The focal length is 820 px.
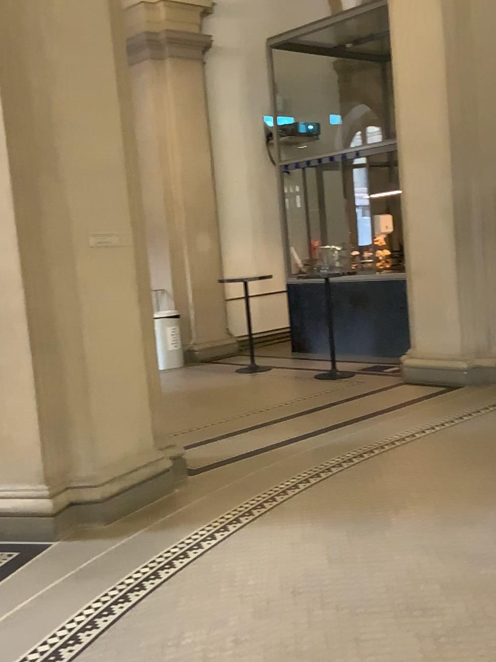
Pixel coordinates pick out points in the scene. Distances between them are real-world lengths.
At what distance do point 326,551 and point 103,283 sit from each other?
1.97 metres

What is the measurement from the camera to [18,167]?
4.39 m

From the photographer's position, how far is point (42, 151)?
4480mm

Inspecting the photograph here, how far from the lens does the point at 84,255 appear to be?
15.1ft

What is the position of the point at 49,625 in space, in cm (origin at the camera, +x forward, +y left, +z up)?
(333, 80, -118)

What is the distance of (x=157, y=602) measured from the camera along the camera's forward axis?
136 inches

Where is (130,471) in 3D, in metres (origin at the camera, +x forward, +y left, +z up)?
(4.95, 0.70, -0.84)

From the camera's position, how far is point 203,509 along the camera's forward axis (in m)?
4.60

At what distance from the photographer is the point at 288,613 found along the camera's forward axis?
325 cm

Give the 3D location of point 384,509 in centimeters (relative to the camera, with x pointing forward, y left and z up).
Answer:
(436, -72, -95)

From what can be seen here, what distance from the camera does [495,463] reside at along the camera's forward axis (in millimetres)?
4953

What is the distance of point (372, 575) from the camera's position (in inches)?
140

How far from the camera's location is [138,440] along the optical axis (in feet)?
16.4
